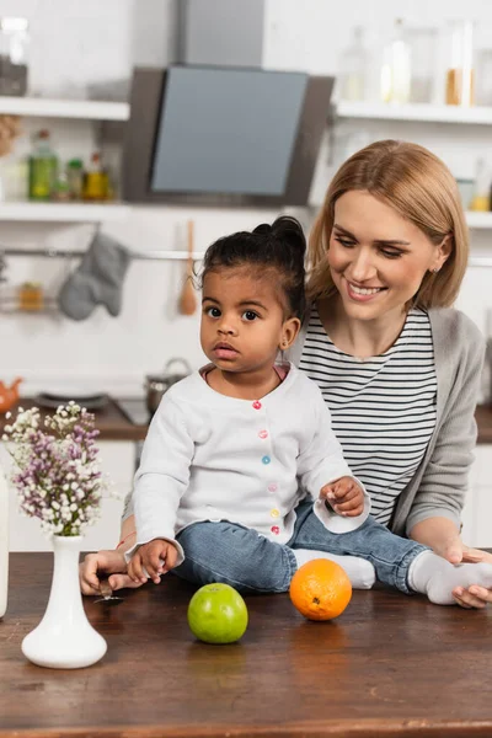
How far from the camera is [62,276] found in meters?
4.01

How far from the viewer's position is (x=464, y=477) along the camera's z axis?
2.02m

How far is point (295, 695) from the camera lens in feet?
4.19

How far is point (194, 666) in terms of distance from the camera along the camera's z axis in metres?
1.35

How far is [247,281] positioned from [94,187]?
7.73 feet

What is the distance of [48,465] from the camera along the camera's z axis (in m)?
1.31

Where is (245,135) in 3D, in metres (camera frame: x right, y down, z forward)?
(0.00, -0.76, 3.82)

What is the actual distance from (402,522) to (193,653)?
2.36 feet

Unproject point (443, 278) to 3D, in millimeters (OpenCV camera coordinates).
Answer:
(337, -154, 1996)

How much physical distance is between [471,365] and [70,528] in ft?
3.03

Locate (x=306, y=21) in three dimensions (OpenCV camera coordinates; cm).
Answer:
(21, -119, 400)

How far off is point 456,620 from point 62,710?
59cm

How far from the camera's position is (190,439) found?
1.64 metres

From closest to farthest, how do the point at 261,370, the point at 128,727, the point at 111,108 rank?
1. the point at 128,727
2. the point at 261,370
3. the point at 111,108

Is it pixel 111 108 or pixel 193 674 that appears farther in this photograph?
pixel 111 108

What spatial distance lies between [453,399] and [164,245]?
2.19m

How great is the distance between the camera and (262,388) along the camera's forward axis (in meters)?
1.70

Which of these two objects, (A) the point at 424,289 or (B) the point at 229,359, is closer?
(B) the point at 229,359

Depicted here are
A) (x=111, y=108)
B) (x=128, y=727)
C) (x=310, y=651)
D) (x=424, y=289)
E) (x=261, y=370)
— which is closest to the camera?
(x=128, y=727)

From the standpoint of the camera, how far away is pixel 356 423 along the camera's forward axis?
200 cm

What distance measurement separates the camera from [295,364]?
202 cm

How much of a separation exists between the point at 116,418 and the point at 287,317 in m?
1.97

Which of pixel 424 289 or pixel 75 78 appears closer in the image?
pixel 424 289
